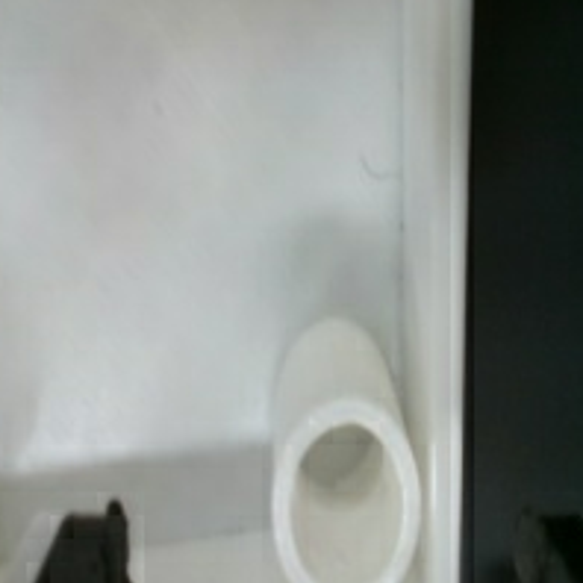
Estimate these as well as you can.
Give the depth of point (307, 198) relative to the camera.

11.8 cm

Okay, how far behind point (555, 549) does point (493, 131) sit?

4.1 cm

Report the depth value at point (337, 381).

10.8 cm

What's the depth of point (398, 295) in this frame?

12.3 cm

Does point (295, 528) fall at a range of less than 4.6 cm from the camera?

no

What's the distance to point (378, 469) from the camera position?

12.4 cm

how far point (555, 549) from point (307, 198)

6.8 cm

